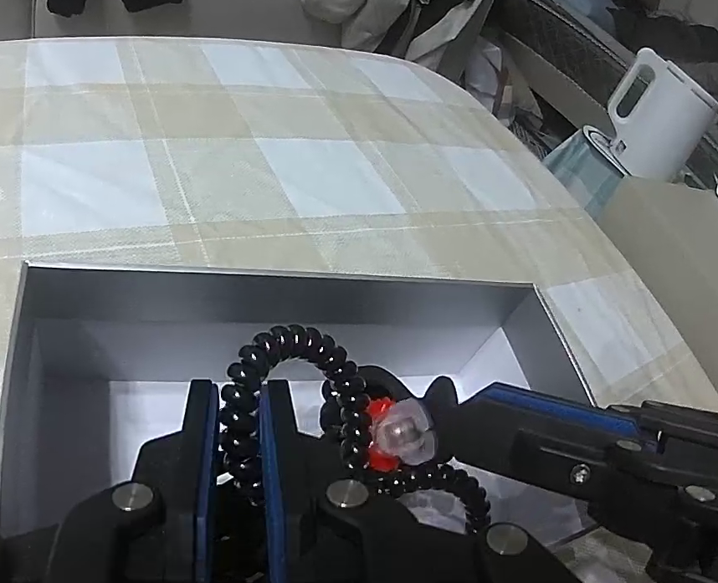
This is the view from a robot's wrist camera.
Question: The spot at pixel [271, 391] is less than 0.3 m from camera, true?
(A) No
(B) Yes
Answer: (B)

Question: Let me know the depth of the spot at pixel [380, 452].
(A) 0.543 m
(B) 0.157 m
(C) 0.292 m
Answer: (B)

Question: Tell me how far into the scene the spot at pixel [69, 70] sits, measured from the camera.
(A) 0.298 m
(B) 0.840 m
(C) 0.500 m
Answer: (A)

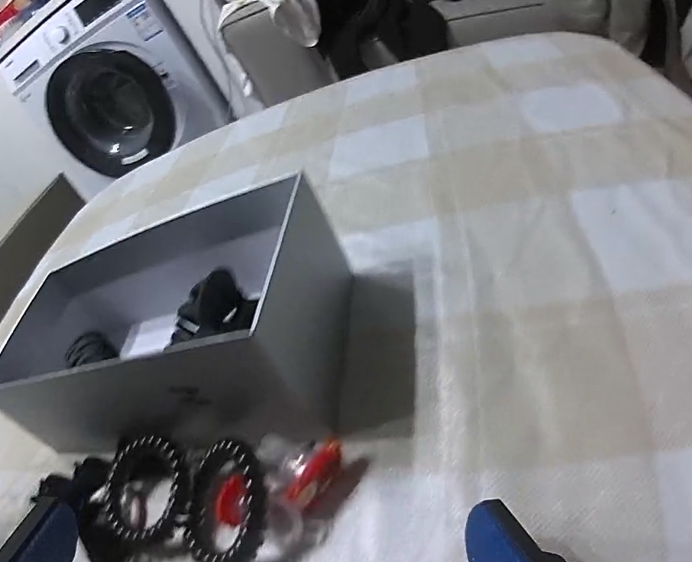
Question: The spot at pixel [399, 195] is less than 0.58 m from camera, true?
(A) No
(B) Yes
Answer: (B)

Question: Let me know the depth of the spot at pixel [162, 133].
(A) 0.772 m
(B) 2.202 m
(C) 1.304 m
Answer: (C)

Question: Tell me how far into the scene the spot at pixel [530, 557] sits, measured from the camera.
(A) 0.036 m
(B) 0.017 m
(C) 0.077 m
Answer: (C)

